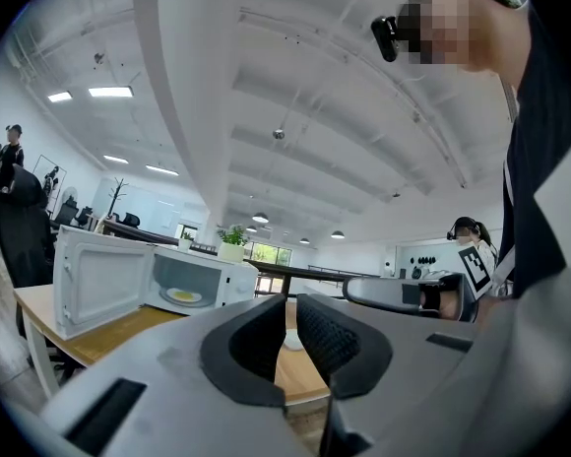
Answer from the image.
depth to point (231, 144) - 3.25 m
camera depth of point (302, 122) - 2.47 m
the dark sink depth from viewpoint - no dark sink visible
